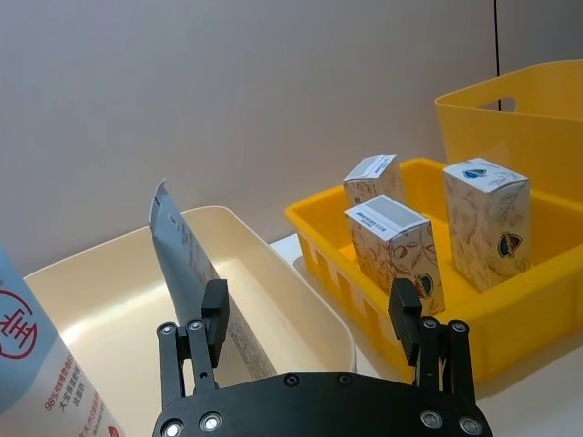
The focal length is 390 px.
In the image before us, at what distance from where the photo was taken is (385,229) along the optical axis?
259mm

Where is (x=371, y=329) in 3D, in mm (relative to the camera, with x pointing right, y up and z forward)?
(59, -82, 286)

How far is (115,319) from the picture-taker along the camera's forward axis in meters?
0.437

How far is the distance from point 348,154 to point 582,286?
32.2 cm

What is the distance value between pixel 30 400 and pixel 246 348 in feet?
0.350

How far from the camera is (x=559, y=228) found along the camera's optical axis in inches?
11.60

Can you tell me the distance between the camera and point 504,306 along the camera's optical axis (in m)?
0.216

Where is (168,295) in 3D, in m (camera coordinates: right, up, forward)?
(-0.143, -0.090, 0.453)

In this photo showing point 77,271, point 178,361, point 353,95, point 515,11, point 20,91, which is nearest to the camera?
point 178,361

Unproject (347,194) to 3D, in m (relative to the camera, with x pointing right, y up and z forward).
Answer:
(0.053, 0.022, 0.366)

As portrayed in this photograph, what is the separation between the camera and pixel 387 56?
49.5cm

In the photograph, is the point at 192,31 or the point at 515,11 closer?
the point at 192,31

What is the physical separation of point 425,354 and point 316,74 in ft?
1.294

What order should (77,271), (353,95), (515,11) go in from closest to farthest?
(77,271)
(353,95)
(515,11)

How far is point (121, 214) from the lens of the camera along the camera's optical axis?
443 mm

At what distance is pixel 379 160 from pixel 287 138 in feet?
0.466

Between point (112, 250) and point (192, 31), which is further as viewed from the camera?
point (112, 250)

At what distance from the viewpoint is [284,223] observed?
0.520m

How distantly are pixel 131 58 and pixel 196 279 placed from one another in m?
0.305

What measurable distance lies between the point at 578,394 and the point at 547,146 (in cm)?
21.4

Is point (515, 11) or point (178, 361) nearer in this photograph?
point (178, 361)

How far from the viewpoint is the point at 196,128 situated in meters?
0.441

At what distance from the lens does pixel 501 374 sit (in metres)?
0.257
